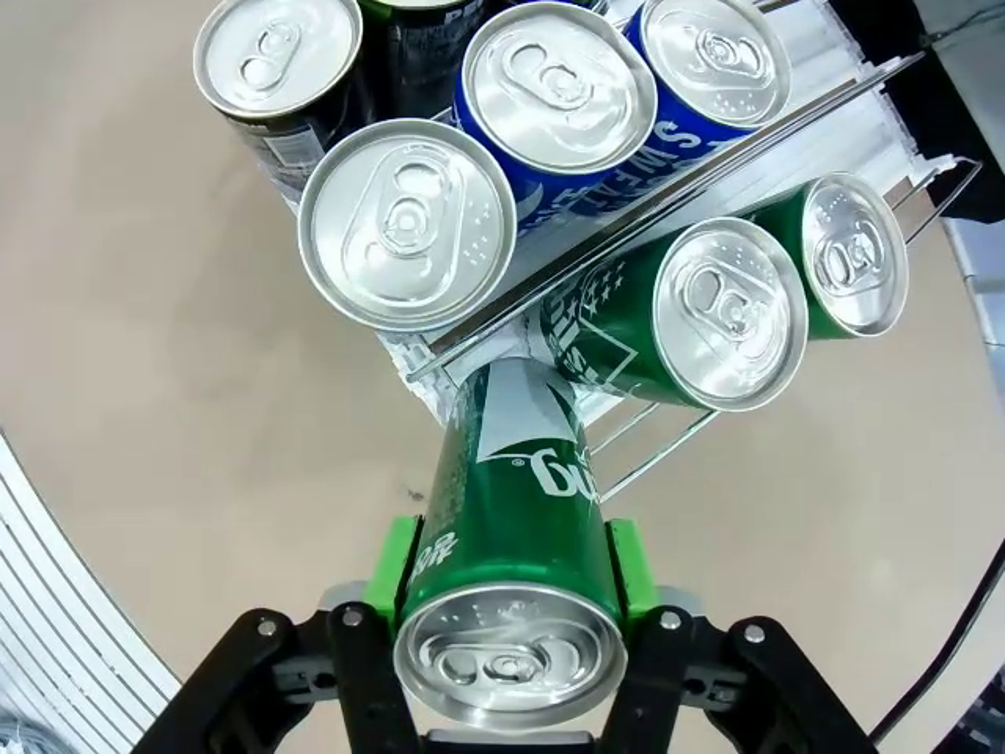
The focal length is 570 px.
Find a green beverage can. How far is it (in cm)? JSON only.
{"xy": [507, 644], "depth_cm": 10.4}
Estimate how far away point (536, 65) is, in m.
0.13
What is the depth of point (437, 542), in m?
0.12
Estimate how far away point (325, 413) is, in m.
0.27
